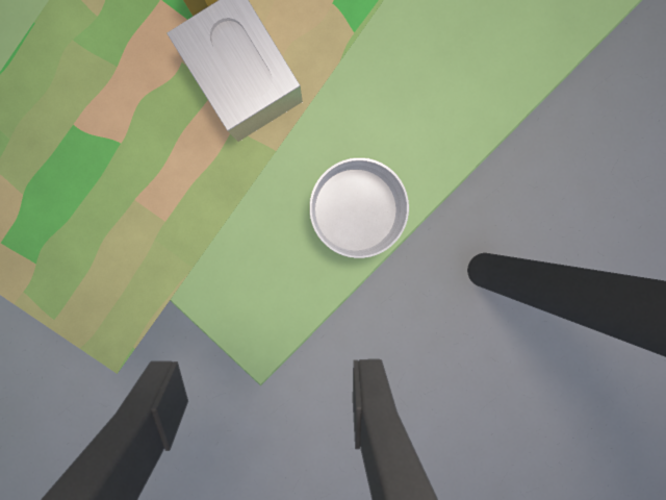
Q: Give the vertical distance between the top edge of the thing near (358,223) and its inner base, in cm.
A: 3.6 centimeters.
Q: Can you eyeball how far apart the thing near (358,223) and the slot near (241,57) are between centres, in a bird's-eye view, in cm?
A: 15.0 centimeters.
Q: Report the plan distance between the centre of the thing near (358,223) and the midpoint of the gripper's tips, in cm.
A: 7.8 centimeters.
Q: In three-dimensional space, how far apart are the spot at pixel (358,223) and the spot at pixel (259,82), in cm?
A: 14.4 centimeters.
